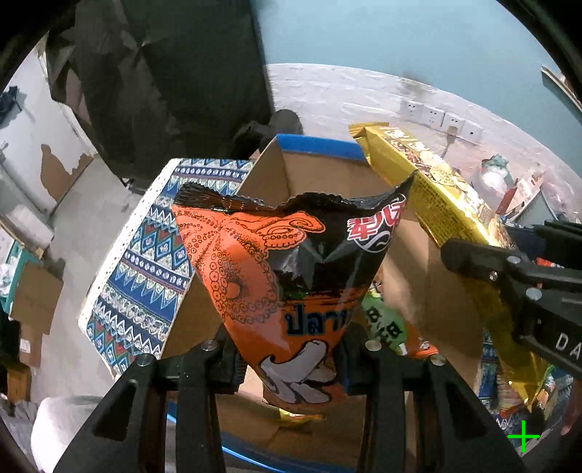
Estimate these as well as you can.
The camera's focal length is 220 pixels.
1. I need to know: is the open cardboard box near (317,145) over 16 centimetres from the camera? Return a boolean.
True
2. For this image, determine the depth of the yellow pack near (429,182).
10.1 centimetres.
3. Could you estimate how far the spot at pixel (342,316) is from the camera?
7.0 centimetres.
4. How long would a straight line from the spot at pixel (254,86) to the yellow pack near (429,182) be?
77.4 centimetres.
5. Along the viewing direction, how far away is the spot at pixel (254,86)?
63.1 centimetres.
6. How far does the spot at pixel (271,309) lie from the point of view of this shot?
6.8 centimetres.
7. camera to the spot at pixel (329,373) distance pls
7.2 centimetres.
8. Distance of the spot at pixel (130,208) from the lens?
94.4 centimetres.
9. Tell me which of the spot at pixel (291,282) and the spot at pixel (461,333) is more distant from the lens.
The spot at pixel (461,333).
